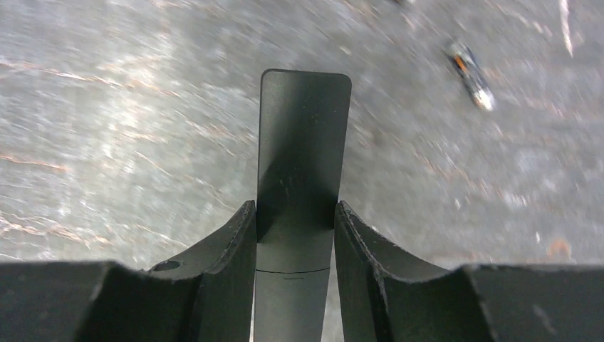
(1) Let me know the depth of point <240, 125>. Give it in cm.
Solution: 17 cm
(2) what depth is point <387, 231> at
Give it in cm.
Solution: 20 cm
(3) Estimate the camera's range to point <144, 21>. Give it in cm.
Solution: 15 cm
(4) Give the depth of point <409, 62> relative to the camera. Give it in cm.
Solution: 17 cm
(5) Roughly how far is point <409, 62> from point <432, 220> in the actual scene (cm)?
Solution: 10 cm
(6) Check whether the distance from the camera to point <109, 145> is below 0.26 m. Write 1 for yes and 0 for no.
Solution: 1
